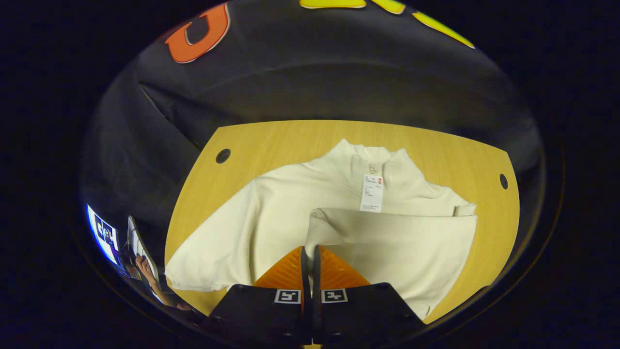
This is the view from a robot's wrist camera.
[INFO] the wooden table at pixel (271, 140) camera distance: 16 in
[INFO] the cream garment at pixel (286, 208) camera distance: 11 in
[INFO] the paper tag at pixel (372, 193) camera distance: 11 in
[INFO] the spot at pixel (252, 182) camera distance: 13 in
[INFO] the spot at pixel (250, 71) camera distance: 11 in
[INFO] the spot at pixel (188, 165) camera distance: 24 in
